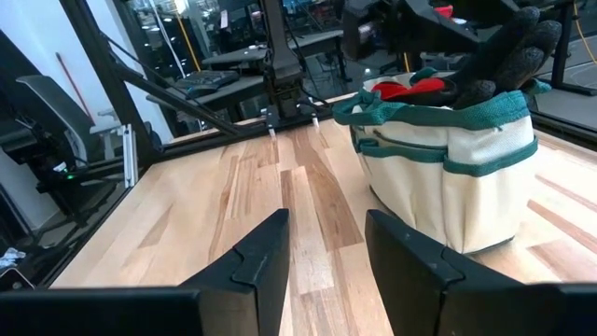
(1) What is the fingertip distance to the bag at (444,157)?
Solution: approx. 16.8 cm
